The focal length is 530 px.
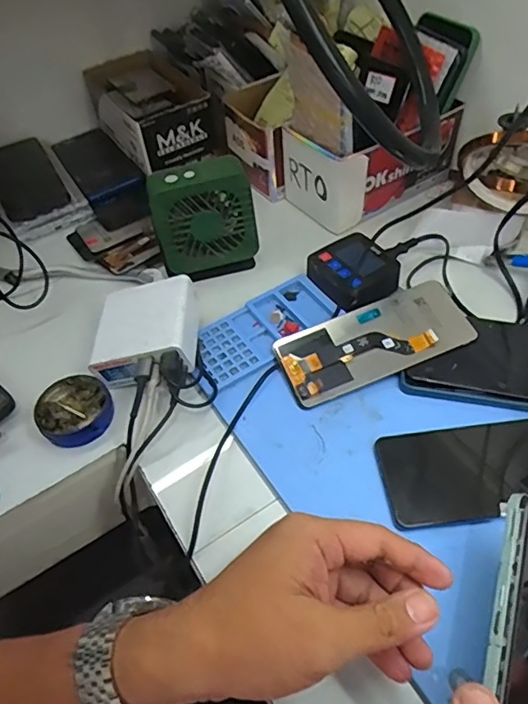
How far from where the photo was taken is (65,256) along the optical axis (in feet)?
2.06

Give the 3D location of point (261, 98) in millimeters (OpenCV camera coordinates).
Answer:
(-3, -313, 647)

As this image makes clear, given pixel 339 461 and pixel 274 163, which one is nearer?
pixel 339 461

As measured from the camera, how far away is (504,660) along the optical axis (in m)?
0.25

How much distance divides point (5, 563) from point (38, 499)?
77 mm

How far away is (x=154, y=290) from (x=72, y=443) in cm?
14.9

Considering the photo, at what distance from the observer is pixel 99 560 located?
1.634 ft

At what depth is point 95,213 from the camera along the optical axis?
2.046ft

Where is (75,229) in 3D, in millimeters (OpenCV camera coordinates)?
(-222, -145, 621)

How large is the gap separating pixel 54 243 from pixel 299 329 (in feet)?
1.06

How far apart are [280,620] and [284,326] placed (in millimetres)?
287

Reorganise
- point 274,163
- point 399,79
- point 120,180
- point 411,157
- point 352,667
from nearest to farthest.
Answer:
point 352,667, point 411,157, point 399,79, point 274,163, point 120,180

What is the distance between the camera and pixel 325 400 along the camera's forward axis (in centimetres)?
43.4

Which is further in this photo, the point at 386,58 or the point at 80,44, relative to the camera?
the point at 80,44

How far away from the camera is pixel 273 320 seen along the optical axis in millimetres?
493

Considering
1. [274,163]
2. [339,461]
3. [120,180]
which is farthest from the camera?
[120,180]

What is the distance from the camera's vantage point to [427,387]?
438 mm

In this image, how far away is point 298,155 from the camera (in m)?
0.57

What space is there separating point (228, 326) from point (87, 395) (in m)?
0.14

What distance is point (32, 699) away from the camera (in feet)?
0.88

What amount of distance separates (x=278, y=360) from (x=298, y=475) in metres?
0.11

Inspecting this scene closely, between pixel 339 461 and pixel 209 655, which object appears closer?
pixel 209 655

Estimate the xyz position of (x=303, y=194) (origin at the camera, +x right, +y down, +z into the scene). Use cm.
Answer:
(4.5, -17.7, 58.8)
